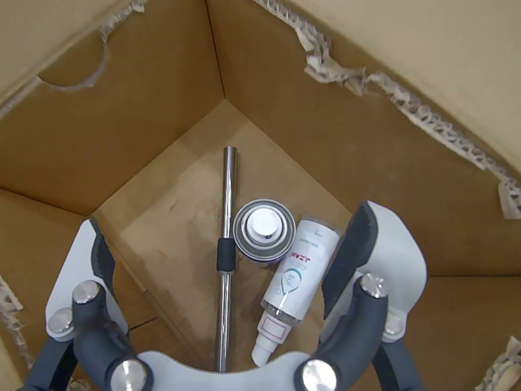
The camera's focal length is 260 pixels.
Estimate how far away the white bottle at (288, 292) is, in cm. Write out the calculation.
Actual size ≈ 3.8 cm
Endpoints: (269, 284), (310, 303)
Size in the image = √((310 − 269)² + (303 − 284)²) = 45 px
Distance = focal length × actual size / size in the image = 260 × 3.8 / 45 = 22.0 cm
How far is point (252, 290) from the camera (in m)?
0.26
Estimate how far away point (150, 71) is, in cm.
22.2
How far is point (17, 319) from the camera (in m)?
0.14
